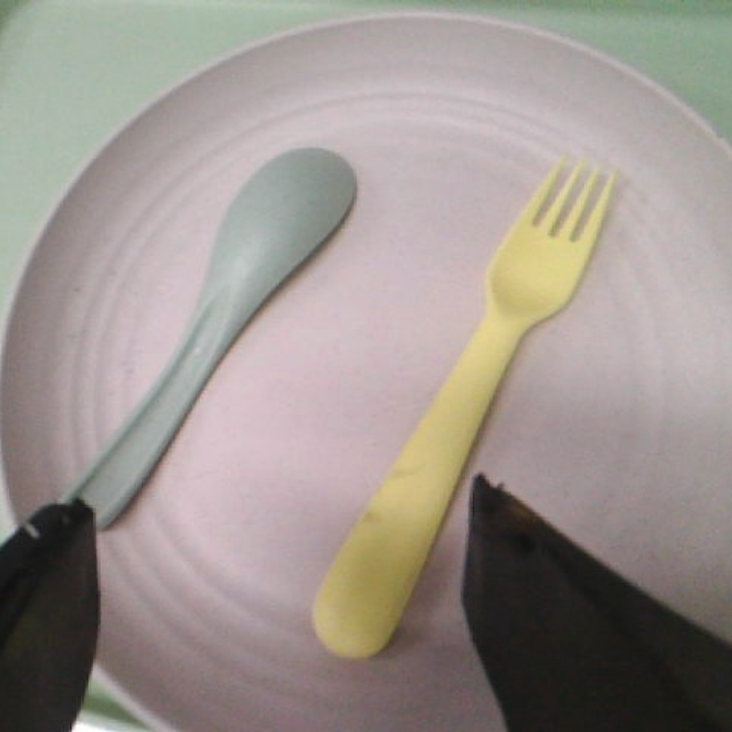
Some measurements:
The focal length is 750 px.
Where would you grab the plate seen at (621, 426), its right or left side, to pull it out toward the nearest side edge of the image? right
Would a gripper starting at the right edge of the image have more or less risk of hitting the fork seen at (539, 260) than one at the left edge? more
